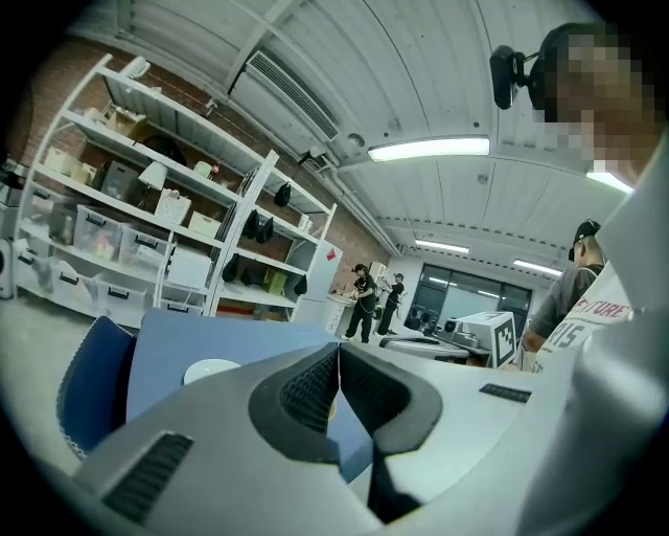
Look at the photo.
Input: Report the point-to-point distance between the point at 420,201 and the point at 422,269. Give it in m. A rough figure will do. Return JSON.
Output: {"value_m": 2.8}
Input: Which lies at the greater depth: the point at 217,223 or the point at 421,246? Return JSON.
Output: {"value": "point at 421,246"}
Input: What's the range from the camera to the point at 350,282, in m? A rough figure will do. Return JSON.
Output: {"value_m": 3.8}
Input: For this image, determine the depth of the point at 314,266. Give it in m. A rough figure will do. Return JSON.
Output: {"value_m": 2.0}
Input: Which one is deeper in the image, the point at 263,270 or the point at 422,269? Return JSON.
Output: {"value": "point at 422,269"}
Input: distance camera the point at 420,201
Give it in m. A rough figure will do. Return JSON.
Output: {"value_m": 2.5}
